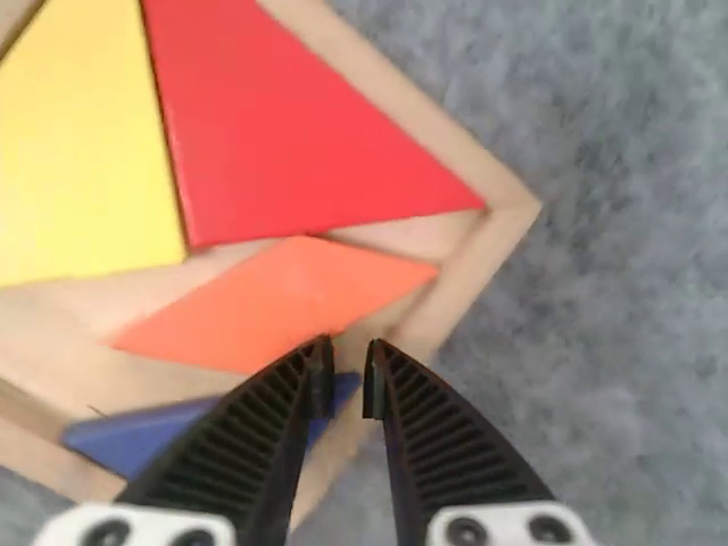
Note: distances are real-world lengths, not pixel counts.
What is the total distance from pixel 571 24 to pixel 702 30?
0.043 metres

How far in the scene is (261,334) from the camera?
0.135 m

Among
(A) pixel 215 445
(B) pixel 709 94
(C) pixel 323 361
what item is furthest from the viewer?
(B) pixel 709 94

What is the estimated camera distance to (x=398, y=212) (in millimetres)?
136

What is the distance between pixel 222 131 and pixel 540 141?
8.5 centimetres

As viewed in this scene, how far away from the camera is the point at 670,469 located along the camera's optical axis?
16.9cm

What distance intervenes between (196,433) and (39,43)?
0.090 metres

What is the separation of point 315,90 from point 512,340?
0.289 feet

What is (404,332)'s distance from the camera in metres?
0.143

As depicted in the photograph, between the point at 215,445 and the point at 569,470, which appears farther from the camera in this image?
the point at 569,470

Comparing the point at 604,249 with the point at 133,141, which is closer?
the point at 133,141

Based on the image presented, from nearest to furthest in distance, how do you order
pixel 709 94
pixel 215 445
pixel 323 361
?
pixel 215 445 < pixel 323 361 < pixel 709 94

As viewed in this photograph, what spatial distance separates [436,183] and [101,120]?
0.268 feet

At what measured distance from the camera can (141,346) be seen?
128 mm

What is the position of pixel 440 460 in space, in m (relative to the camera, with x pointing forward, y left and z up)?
(0.090, -0.014, -0.033)

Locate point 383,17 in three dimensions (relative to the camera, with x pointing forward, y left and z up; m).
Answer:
(0.130, -0.006, 0.063)

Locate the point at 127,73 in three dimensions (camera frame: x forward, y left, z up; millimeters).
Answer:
(117, 52, 44)

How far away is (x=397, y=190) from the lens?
0.444 ft

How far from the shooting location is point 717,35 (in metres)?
0.150

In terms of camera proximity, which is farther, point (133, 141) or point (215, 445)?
point (133, 141)

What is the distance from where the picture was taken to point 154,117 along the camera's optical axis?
0.393 ft

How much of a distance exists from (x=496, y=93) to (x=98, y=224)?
10.5 cm

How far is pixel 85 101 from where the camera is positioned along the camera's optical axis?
0.380 ft
